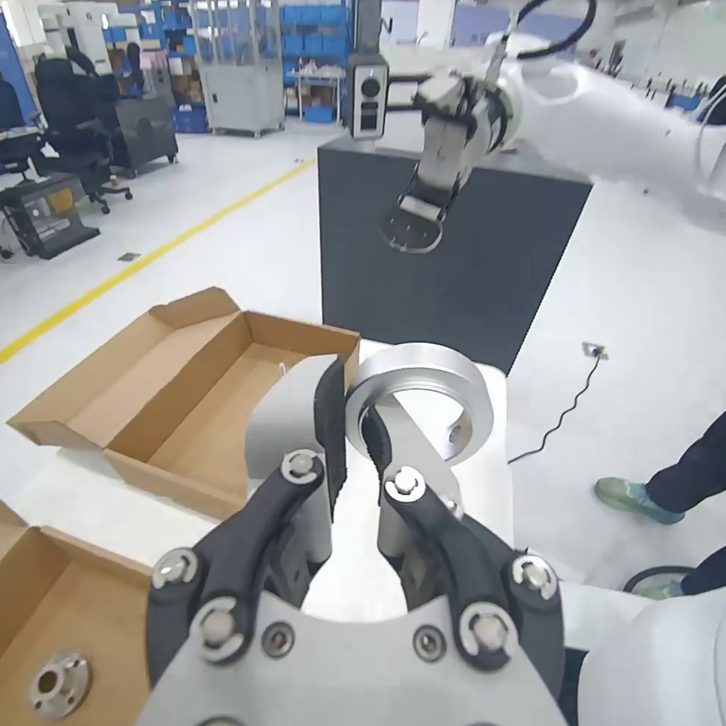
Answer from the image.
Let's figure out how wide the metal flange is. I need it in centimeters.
5.8

